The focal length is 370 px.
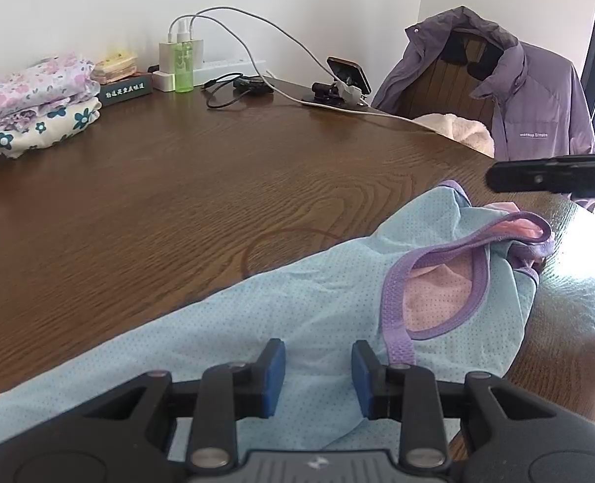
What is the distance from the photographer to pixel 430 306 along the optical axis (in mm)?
192

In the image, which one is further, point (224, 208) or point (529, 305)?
point (224, 208)

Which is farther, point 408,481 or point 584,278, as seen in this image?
point 584,278

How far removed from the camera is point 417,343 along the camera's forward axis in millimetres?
169

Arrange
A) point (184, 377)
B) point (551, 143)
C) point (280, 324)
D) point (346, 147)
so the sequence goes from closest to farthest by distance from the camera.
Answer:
point (184, 377), point (280, 324), point (346, 147), point (551, 143)

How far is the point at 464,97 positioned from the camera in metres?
0.757

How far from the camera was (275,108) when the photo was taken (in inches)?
19.28

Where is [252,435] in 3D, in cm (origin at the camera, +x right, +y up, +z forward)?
(-1.8, -7.4, 12.7)

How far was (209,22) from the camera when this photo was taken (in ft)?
2.145

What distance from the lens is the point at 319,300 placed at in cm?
18.6

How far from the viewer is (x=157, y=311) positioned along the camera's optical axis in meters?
0.188

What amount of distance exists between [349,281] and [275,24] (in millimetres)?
786

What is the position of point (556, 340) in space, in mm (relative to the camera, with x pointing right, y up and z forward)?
(164, -61, 184)

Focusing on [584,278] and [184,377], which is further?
[584,278]

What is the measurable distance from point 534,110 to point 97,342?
2.735 feet

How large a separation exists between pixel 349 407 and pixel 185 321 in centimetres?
8.6

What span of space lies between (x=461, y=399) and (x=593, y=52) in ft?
4.066

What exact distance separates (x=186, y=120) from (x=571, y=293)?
1.495 feet

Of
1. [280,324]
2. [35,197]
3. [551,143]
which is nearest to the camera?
[280,324]

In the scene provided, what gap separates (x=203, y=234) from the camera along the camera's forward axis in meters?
0.246

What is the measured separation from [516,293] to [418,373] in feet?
0.457

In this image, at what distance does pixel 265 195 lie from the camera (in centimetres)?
29.3

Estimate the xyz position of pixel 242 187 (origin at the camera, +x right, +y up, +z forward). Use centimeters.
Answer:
(-4.6, 4.5, 30.2)
